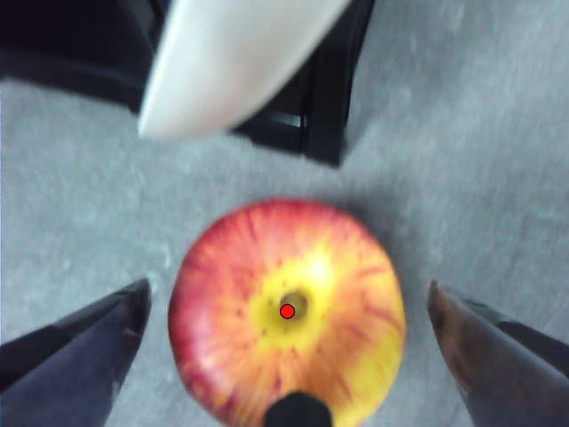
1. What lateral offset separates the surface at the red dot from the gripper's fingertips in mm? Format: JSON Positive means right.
{"right_mm": -1}
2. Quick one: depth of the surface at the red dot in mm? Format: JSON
{"result_mm": 105}
